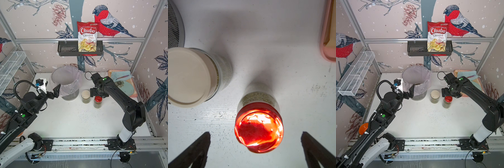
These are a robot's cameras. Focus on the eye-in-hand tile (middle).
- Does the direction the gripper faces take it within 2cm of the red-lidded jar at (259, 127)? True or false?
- true
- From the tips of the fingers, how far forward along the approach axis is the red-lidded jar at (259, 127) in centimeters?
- 1.7cm
